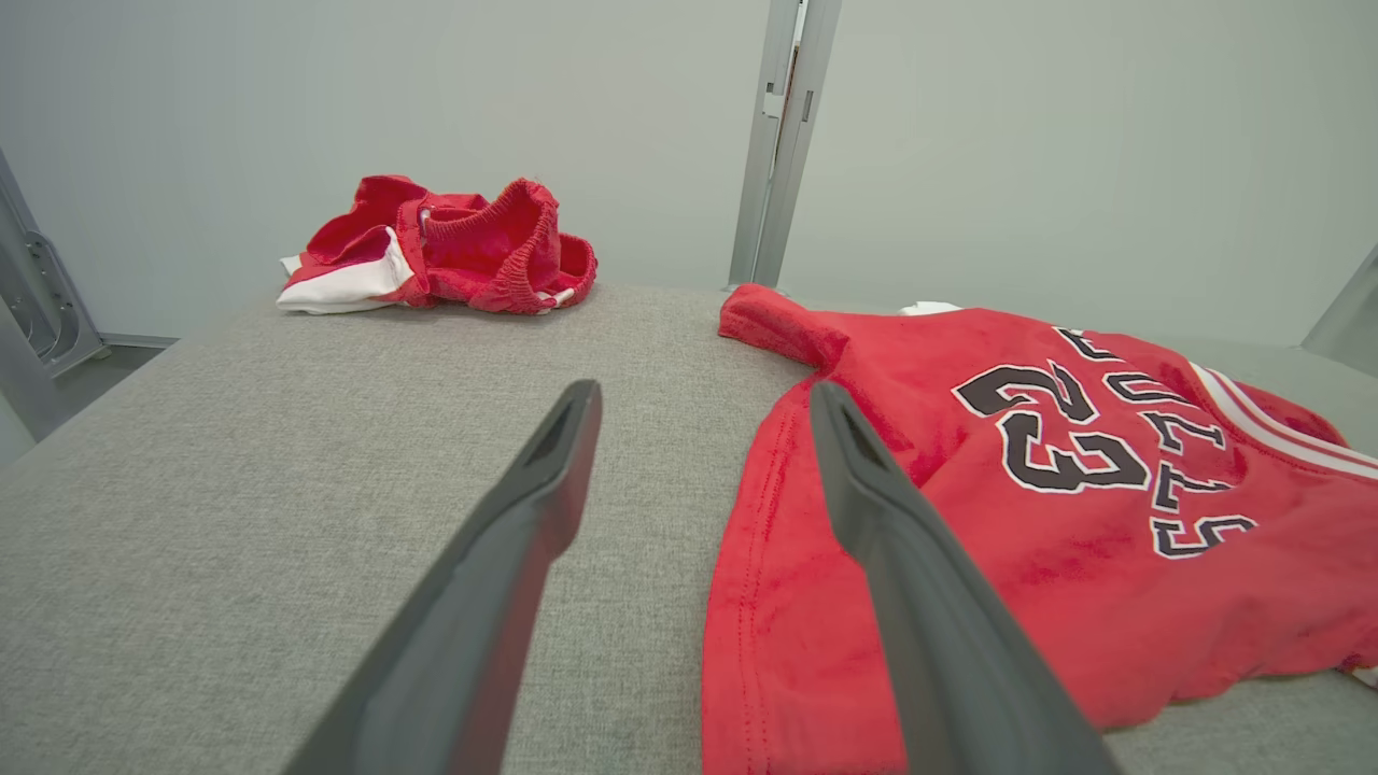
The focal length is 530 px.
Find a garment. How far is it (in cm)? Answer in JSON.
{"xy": [418, 249], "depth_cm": 32.5}
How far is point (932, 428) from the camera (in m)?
0.254
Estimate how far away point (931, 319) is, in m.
0.350
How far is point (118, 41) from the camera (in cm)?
55.5
